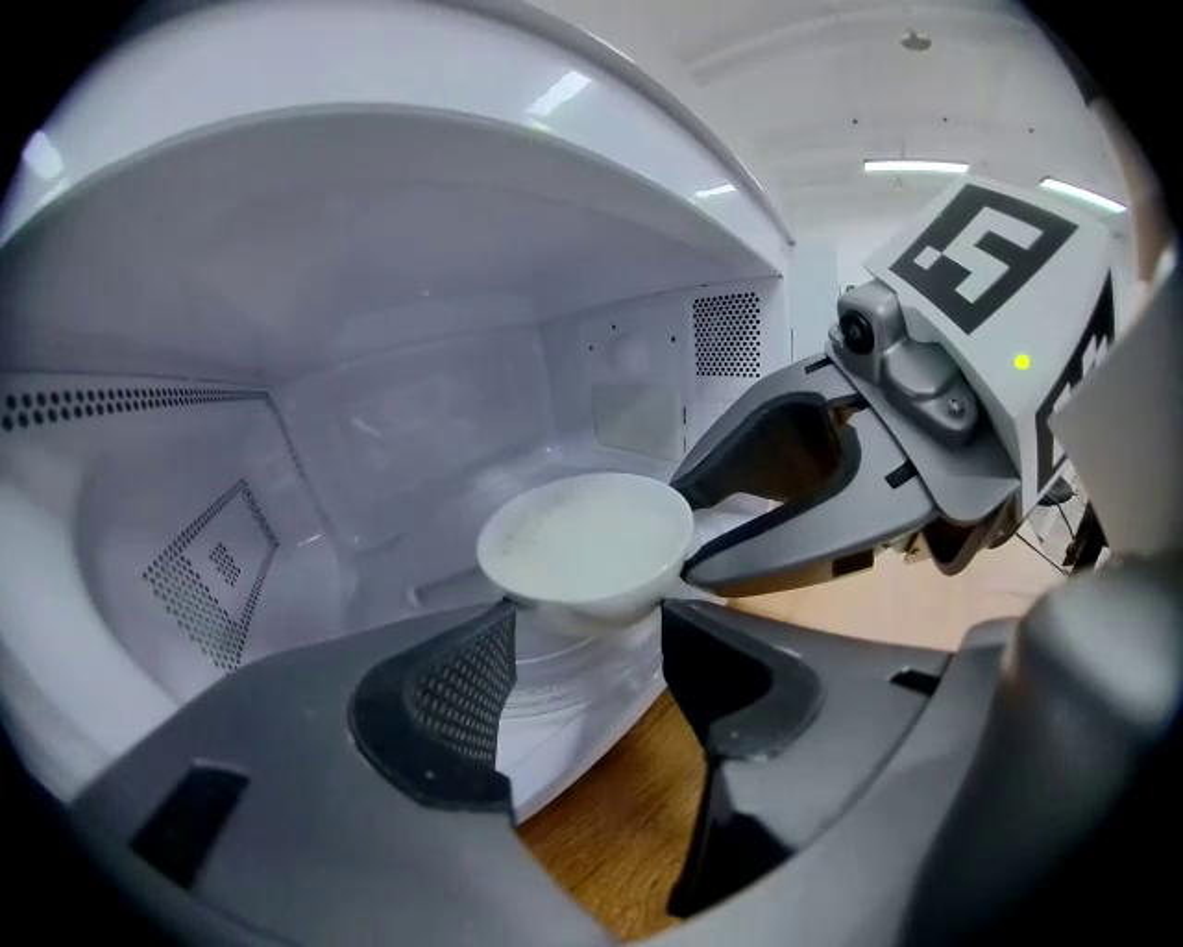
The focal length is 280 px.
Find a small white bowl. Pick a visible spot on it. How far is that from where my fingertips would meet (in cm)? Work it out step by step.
Where the fingertips would meet: pixel (611, 599), depth ≈ 11.0 cm
Small white bowl: pixel (583, 539), depth ≈ 11.1 cm
Forward = object depth − fingertip depth = 11.1 − 11.0 = 0.1 cm
Right of the fingertips ≈ -1.1 cm
Down from the fingertips ≈ -2.6 cm
Distance = √(forward² + right² + down²) = √(0.1² + (-1.1)² + (-2.6)²) = 2.8 cm
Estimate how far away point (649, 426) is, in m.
0.252
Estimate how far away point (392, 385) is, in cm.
22.0
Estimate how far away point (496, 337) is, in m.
0.277
